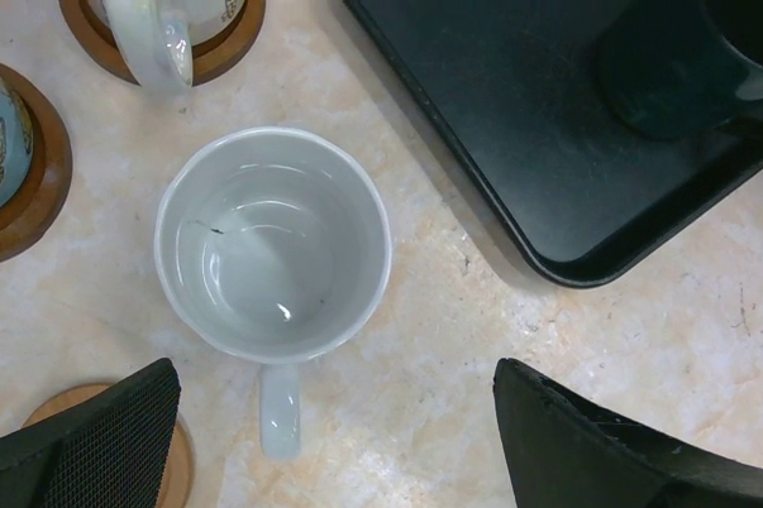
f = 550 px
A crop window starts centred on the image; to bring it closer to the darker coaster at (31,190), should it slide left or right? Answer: left
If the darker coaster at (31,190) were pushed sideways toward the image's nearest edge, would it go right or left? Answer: left
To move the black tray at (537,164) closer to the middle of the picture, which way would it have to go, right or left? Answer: left
